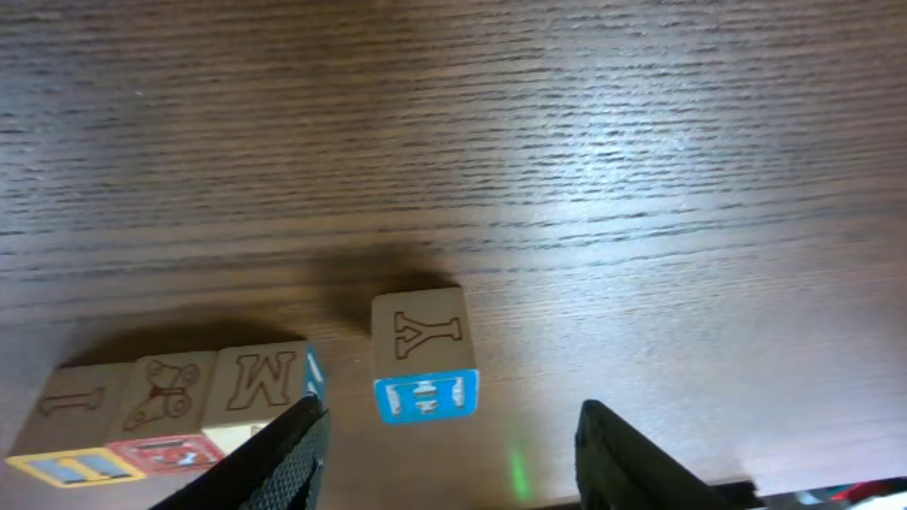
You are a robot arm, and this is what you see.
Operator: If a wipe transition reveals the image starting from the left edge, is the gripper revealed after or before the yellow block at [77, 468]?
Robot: after
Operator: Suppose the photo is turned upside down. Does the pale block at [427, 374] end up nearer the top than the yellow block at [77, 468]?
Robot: no
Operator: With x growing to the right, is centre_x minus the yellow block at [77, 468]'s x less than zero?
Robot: no
